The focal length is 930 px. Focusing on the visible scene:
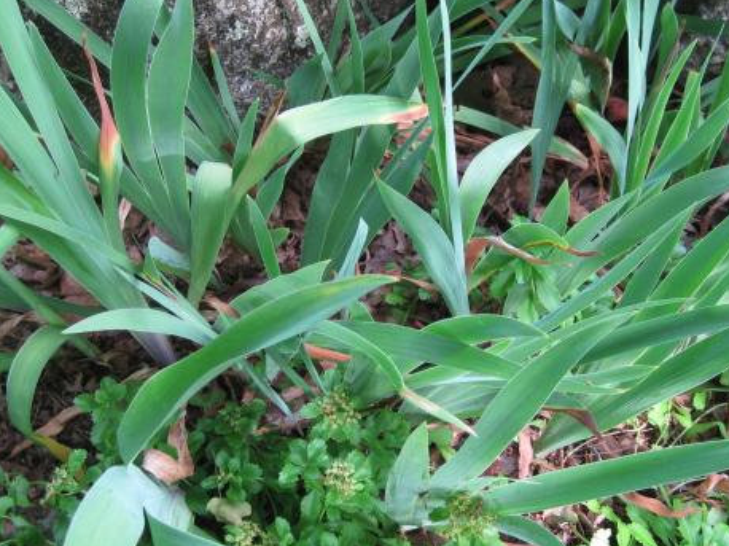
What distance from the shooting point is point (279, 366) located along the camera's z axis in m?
1.19

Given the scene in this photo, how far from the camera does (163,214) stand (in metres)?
1.25

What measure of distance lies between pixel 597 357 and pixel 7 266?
922 millimetres

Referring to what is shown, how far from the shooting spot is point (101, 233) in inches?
45.2

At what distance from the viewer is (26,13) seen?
152cm

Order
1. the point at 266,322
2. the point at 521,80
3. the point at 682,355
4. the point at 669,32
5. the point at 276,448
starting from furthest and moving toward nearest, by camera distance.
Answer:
the point at 521,80, the point at 669,32, the point at 276,448, the point at 682,355, the point at 266,322

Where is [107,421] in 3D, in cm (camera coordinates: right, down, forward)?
(-32, 18, 116)

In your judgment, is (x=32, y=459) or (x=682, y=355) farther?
(x=32, y=459)

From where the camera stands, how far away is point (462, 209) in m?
1.22

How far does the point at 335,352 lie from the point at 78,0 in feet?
2.46

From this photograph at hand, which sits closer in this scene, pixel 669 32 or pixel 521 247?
pixel 521 247

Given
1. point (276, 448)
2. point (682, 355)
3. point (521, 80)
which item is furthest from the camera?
point (521, 80)

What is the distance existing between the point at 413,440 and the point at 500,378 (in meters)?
0.12

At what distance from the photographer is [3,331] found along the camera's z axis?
4.43ft

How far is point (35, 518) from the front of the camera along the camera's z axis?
1253mm

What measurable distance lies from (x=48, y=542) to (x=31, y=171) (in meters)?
0.47

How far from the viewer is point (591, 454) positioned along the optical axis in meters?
1.40

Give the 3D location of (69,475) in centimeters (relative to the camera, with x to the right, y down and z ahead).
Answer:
(-36, 25, 114)

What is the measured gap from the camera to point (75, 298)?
4.65 feet

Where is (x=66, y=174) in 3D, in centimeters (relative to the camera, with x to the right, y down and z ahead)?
(-35, -11, 109)

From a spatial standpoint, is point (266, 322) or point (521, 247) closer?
point (266, 322)

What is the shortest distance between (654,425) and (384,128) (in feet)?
2.07

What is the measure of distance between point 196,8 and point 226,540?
2.80 feet
